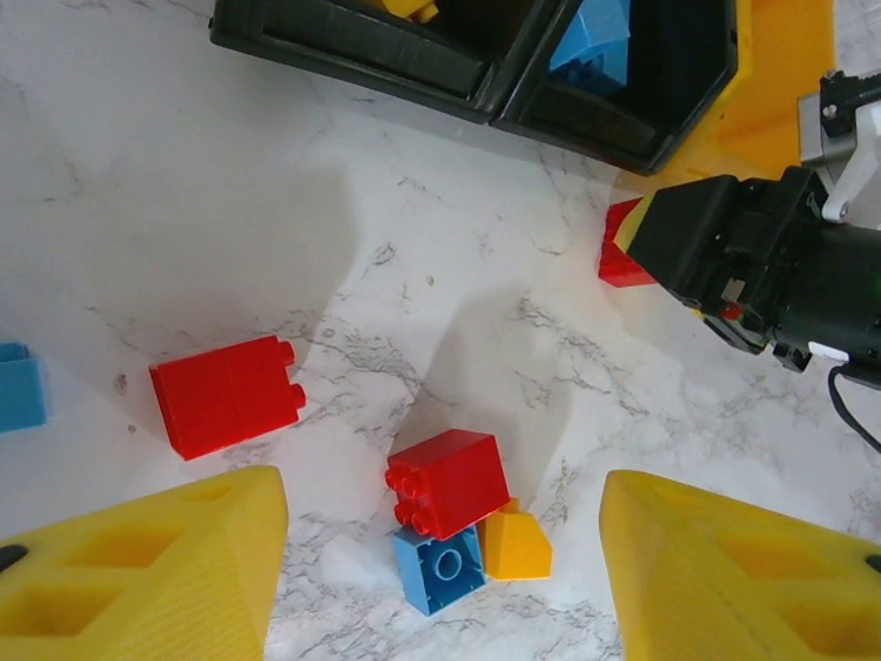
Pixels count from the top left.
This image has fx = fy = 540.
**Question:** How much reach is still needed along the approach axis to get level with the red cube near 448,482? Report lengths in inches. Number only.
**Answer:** 4

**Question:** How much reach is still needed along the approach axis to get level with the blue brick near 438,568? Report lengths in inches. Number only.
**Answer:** 3

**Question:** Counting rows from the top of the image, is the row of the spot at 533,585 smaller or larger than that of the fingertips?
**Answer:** larger

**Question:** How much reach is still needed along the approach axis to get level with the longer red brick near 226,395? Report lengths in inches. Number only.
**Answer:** 3

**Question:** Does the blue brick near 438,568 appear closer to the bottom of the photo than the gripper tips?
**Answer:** yes

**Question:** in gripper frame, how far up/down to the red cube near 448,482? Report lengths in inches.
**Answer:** down: 4

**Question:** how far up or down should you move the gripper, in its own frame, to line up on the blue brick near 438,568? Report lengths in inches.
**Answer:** down: 5

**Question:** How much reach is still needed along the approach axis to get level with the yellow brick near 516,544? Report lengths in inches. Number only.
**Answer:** 4

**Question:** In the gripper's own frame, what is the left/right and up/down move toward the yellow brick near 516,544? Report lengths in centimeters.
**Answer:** right: 3; down: 13

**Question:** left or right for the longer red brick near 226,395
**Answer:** left

